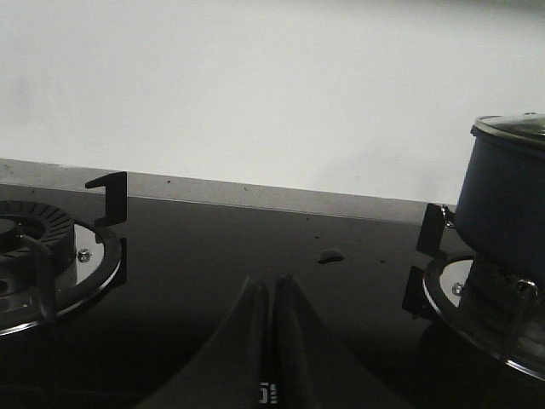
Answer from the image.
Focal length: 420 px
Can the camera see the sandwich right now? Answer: Nope.
